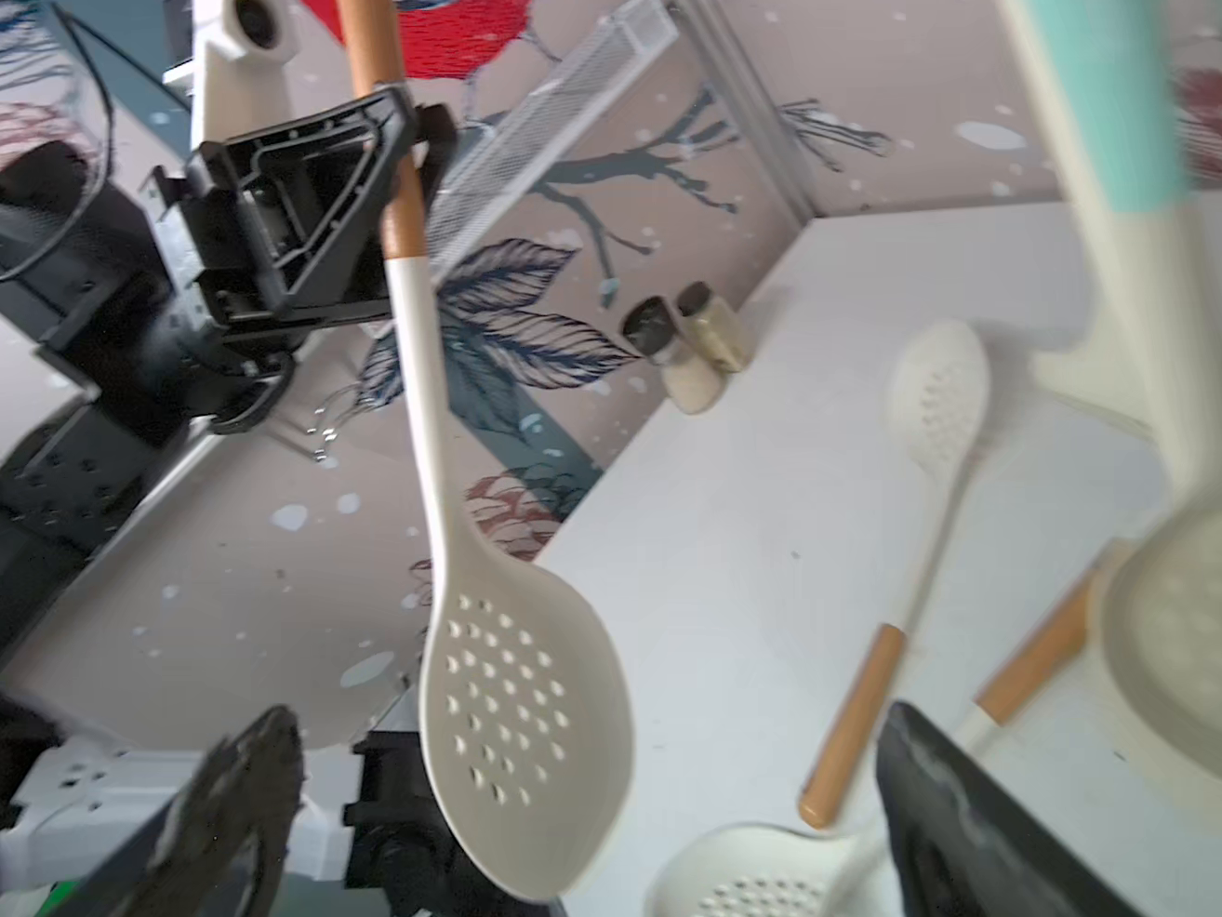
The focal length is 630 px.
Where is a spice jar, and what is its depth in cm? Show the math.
Pixel: (649, 326)
Endpoints: (633, 307), (710, 405)
Size in pixels = √((710 − 633)² + (405 − 307)²) = 125 px
Physical size ≈ 14.1 cm
Depth = focal length × physical size / size in pixels = 630 × 14.1 / 125 = 71.1 cm
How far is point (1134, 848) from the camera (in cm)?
29.1
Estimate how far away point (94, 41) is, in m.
0.580
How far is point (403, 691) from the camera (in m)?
0.777
